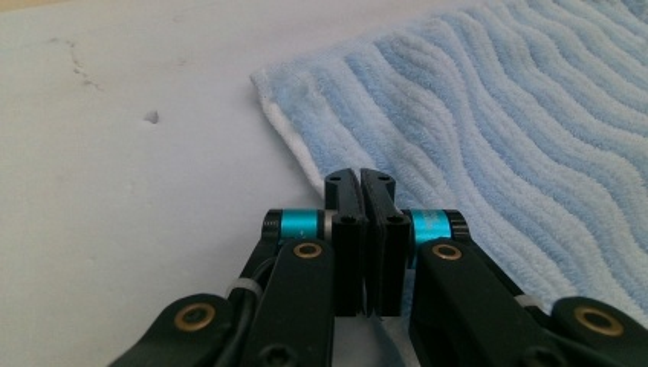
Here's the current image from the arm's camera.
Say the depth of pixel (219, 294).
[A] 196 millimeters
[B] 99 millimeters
B

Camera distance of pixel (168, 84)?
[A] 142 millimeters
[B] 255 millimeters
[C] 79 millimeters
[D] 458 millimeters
A

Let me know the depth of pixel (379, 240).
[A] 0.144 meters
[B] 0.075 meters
B

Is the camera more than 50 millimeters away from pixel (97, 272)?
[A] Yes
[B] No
A

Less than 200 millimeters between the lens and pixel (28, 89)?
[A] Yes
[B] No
A

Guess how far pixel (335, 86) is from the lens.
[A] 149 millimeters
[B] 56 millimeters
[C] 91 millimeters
A

